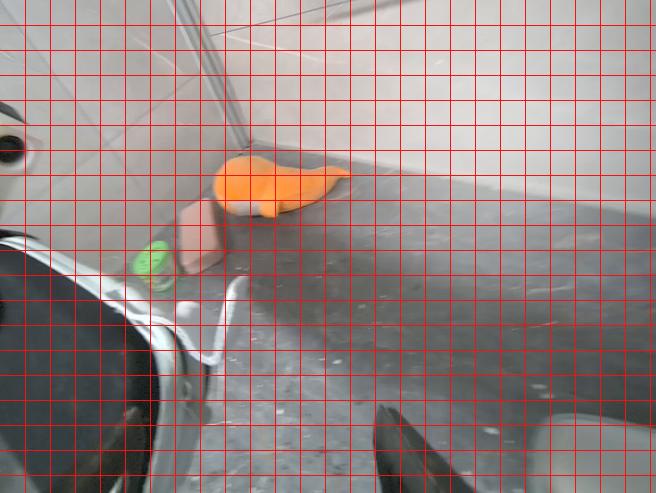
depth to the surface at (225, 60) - 24.7 inches
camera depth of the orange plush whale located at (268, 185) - 19.5 inches
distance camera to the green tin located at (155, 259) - 18.5 inches
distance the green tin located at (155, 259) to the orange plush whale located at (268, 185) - 8.4 inches
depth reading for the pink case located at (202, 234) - 20.1 inches
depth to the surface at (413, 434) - 3.4 inches
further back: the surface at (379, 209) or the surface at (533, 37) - The surface at (379, 209)
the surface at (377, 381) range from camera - 13.2 inches
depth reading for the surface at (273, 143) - 27.7 inches
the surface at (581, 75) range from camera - 13.6 inches
